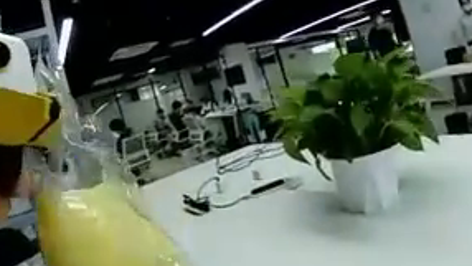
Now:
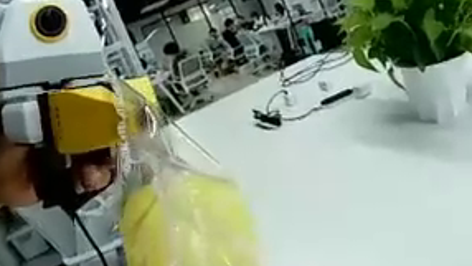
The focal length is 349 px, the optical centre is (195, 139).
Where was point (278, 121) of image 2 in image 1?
[206, 207]
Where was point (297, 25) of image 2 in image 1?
[244, 113]
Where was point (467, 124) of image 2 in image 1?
[397, 213]
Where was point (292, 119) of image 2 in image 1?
[221, 206]
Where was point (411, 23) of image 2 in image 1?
[342, 115]
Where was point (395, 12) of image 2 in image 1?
[325, 104]
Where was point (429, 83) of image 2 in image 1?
[357, 175]
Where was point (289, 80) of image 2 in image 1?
[224, 167]
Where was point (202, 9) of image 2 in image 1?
[152, 88]
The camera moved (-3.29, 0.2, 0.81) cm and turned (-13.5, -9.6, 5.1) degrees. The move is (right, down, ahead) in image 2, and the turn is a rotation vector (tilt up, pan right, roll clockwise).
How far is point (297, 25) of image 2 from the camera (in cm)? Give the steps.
In image 1: (244, 113)
Lens distortion: too large to triangulate
Estimated depth ≈ 520.8 cm
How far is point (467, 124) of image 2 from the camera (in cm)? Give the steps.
In image 1: (397, 213)
Lens distortion: too large to triangulate
Estimated depth ≈ 52.0 cm
